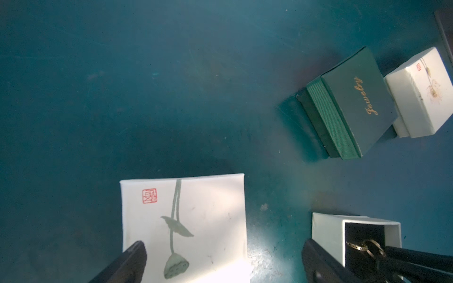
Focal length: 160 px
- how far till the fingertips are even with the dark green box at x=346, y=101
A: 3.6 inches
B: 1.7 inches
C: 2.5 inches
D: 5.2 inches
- A
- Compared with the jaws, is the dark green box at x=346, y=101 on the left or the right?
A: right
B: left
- A
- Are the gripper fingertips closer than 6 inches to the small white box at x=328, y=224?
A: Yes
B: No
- A
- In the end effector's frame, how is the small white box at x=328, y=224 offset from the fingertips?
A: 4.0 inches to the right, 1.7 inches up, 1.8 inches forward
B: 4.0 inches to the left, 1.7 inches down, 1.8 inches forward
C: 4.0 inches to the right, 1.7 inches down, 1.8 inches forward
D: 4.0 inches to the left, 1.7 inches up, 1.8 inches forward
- C
